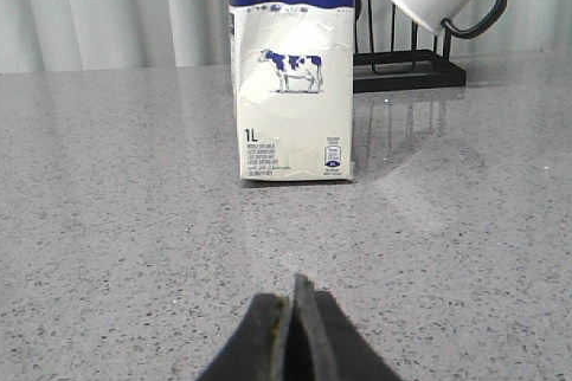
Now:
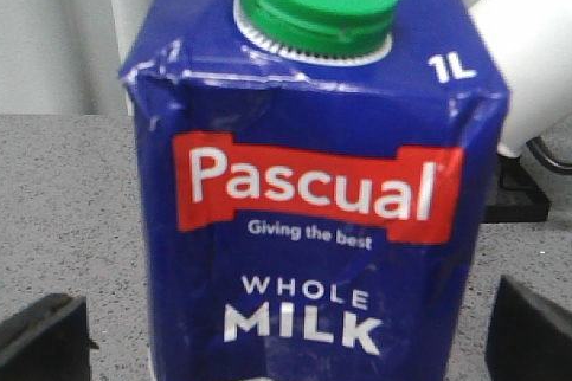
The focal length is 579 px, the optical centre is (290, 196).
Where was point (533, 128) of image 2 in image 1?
[439, 7]
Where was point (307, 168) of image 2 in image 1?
out of view
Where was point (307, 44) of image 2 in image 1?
out of view
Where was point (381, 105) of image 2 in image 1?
out of view
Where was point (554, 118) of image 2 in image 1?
[452, 0]
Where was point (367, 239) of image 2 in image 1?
out of view
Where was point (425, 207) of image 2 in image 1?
out of view
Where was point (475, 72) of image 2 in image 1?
out of view
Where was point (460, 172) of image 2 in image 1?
out of view
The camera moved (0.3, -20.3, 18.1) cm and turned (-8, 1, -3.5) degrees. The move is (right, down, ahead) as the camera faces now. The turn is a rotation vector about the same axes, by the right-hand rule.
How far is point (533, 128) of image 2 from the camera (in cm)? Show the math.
Match in image 1: (439, 7)
Lens distortion: small
Corrected for the turn = (439, 7) rotated by (8, -1, 3.5) degrees = (451, -76)
Shift in y = -76 - 128 = -204 px
Pixels from centre = -76 - 196 = -272 px
Depth = (focal length * move down - pixels from centre * move ahead) / shift = (579 * (-20.3) - (-272) * 18.1) / (-204) = (-11753.7 - (-4923.2)) / (-204) = -6830.5 / (-204) = 33.5 cm
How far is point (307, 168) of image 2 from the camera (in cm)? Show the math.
Match in image 1: out of view, so can't triangulate
Depth ~ 11.0 cm
